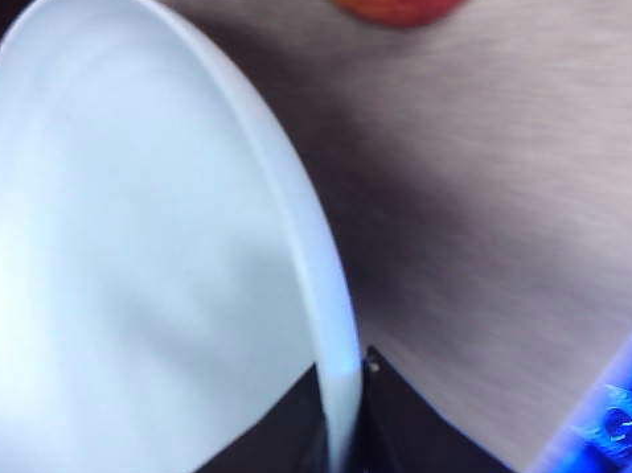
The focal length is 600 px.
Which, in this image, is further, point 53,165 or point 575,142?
point 53,165

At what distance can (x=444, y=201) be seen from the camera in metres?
0.207

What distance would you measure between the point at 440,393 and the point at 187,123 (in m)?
0.121

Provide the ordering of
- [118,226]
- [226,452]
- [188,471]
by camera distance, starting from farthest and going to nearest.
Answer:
[118,226] → [188,471] → [226,452]

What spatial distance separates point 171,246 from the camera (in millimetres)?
200

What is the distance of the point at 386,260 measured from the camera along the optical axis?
0.698 ft

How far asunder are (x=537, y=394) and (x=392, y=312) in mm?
55

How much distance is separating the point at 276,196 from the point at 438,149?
0.108 metres

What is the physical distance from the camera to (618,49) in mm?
192

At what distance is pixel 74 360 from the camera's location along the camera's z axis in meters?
0.231

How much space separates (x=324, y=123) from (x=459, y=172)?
0.054 m

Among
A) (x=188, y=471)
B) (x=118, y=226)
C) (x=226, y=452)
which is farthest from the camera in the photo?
(x=118, y=226)

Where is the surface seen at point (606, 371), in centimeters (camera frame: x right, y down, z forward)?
(9.1, 4.3, 18.4)

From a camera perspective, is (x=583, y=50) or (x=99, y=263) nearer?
(x=583, y=50)

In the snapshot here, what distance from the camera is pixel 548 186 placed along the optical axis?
196mm

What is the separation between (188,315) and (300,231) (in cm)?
9.7

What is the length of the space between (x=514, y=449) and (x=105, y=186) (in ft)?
0.546

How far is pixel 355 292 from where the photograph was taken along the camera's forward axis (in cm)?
21.7

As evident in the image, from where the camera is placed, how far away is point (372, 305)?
214 mm

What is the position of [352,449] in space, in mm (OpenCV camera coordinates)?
(7, 38, 107)

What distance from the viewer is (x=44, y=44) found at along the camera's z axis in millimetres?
197

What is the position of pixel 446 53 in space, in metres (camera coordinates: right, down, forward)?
(0.047, -0.066, 0.217)

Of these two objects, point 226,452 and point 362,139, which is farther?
point 362,139
